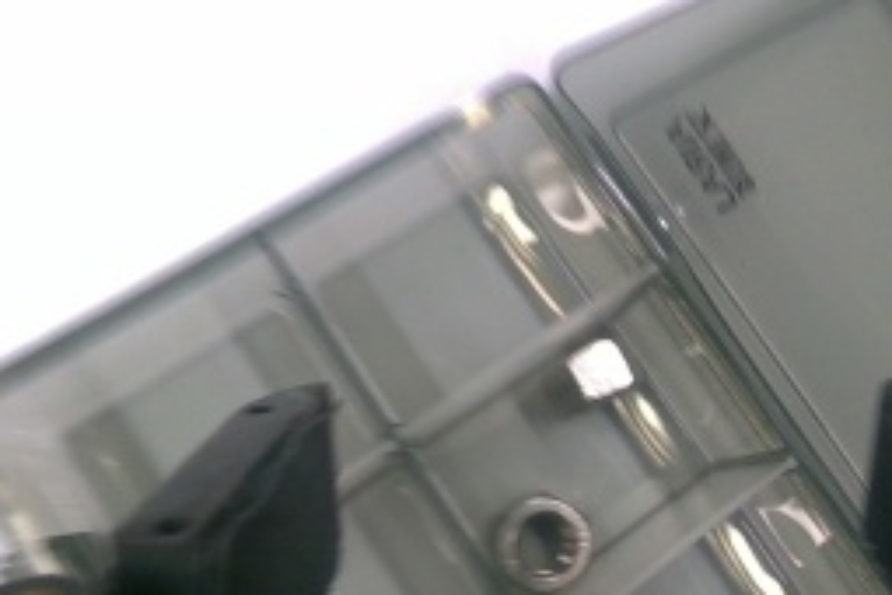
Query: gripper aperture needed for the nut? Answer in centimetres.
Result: 2.2cm
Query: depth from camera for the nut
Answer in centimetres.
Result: 18.4cm
